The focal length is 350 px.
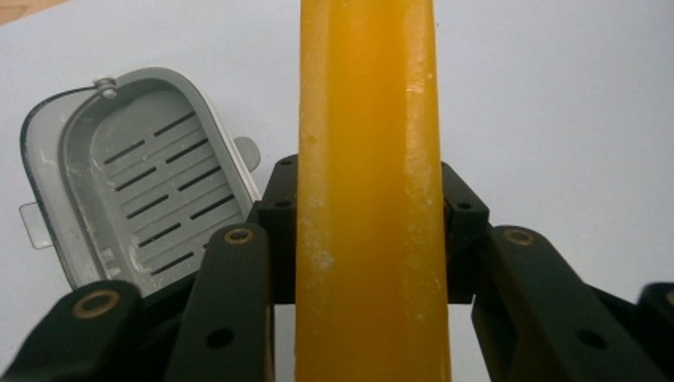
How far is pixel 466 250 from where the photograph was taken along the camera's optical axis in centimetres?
8.2

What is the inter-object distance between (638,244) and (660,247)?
0.059 ft

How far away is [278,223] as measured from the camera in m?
0.084

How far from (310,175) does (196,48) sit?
199 mm

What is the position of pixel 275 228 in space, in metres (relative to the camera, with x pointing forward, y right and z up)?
(0.084, -0.015, -0.009)

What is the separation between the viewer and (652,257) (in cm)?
25.1

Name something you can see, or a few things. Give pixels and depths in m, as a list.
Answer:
- orange block (366, 191): 0.075 m

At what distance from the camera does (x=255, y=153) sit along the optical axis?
7.00 inches

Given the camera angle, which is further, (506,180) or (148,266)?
(506,180)

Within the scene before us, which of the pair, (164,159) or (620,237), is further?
(620,237)

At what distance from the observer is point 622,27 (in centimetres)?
28.1

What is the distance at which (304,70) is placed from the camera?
3.19 inches

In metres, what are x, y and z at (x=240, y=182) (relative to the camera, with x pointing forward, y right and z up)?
(0.167, -0.046, 0.004)

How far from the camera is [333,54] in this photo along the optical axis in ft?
0.261

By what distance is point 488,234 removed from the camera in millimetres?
78

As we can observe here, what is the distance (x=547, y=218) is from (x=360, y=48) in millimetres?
227

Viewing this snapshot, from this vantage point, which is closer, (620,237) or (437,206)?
(437,206)

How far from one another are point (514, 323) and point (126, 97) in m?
0.199
